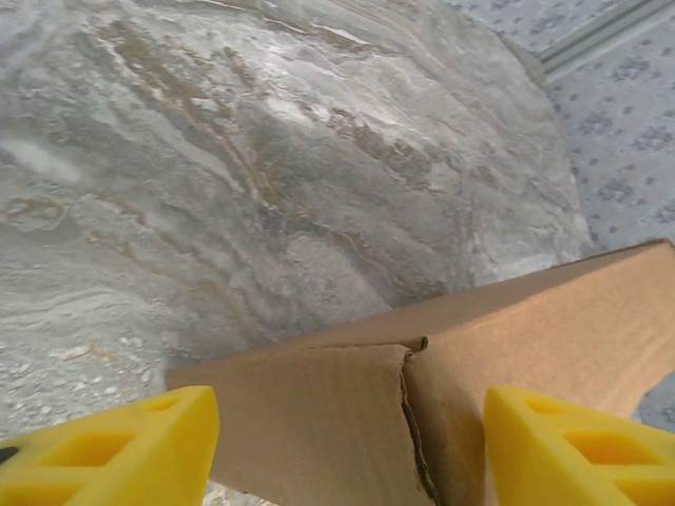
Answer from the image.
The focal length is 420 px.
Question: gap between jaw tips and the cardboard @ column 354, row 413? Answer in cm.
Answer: 0.5 cm

